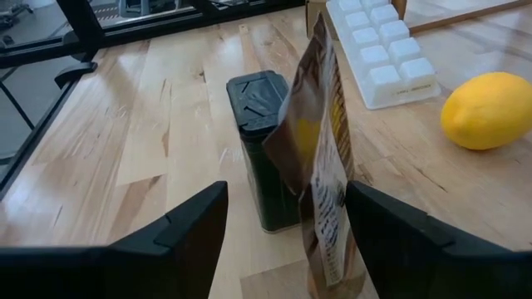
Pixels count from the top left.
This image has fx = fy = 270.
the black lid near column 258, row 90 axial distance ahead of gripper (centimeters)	5.1
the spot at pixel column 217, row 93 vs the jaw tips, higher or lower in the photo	higher
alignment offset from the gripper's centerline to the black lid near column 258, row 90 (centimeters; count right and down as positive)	(-1.4, -3.4)
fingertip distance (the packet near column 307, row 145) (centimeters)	2.8
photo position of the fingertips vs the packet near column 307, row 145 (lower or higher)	lower
